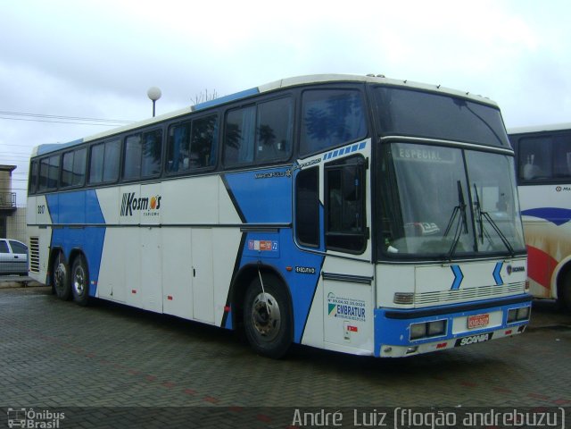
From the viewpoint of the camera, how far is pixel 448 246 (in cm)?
676

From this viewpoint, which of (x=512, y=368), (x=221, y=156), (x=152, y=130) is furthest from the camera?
(x=152, y=130)

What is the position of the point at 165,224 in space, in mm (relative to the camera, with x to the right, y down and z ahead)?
(-2082, 178, 10375)

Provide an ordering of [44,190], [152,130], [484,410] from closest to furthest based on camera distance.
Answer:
[484,410]
[152,130]
[44,190]

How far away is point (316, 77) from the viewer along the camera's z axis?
760 centimetres

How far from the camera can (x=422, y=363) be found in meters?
7.93

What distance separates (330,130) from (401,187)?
1.24m

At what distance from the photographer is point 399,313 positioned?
6332 millimetres

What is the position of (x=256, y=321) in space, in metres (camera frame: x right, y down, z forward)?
(-0.40, 1.49, 8.35)

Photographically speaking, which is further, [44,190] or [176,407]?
[44,190]

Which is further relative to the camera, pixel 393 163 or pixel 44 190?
pixel 44 190

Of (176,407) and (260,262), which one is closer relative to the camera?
(176,407)

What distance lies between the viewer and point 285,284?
25.6 ft

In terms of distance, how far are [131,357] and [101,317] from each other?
4.14m

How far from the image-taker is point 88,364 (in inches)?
314

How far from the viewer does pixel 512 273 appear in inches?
294

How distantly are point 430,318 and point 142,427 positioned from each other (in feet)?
10.4

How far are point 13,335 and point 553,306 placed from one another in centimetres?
1120

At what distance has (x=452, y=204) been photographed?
693cm

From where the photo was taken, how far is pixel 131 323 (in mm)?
11633

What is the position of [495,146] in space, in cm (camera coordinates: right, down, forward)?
(271, -88, 772)

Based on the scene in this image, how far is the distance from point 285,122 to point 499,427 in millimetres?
4487

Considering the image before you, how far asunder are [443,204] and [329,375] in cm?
248
